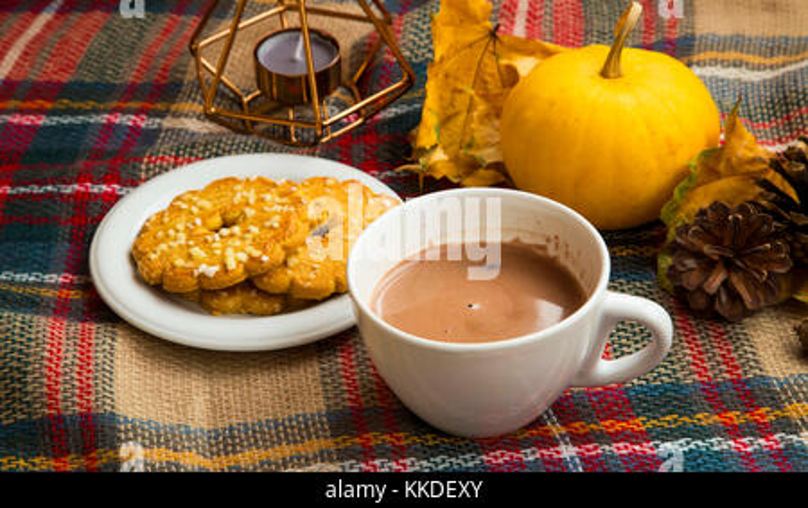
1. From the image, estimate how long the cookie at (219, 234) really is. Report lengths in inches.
Along its longest axis, the cookie at (219, 234) measures 2.8 inches.
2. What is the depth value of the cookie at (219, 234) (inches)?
The estimated depth of the cookie at (219, 234) from the camera is 22.4 inches.
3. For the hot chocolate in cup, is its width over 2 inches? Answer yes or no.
Yes.
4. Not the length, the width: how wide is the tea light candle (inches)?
Edge to edge, the tea light candle spans 1.6 inches.
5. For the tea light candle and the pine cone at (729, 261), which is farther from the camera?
Of the pair the tea light candle and the pine cone at (729, 261), the one farther out is the tea light candle.
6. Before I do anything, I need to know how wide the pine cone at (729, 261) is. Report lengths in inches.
In reality, the pine cone at (729, 261) is 1.9 inches wide.
